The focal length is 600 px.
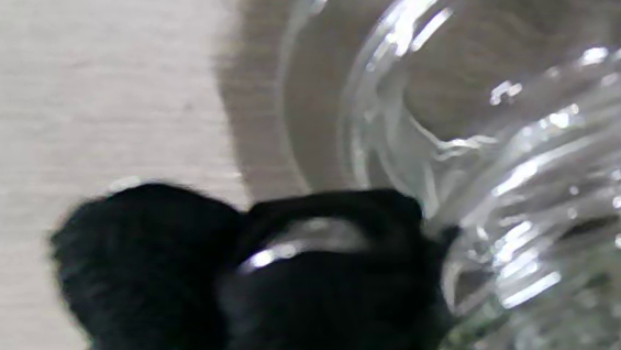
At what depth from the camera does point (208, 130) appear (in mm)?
109

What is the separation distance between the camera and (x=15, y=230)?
0.135m

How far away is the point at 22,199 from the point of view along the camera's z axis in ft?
0.416

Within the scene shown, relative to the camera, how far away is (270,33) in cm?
8.9

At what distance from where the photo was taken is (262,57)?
3.65 inches

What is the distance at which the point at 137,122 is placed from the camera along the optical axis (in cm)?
10.9

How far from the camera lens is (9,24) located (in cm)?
9.6

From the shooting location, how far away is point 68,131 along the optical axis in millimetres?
112
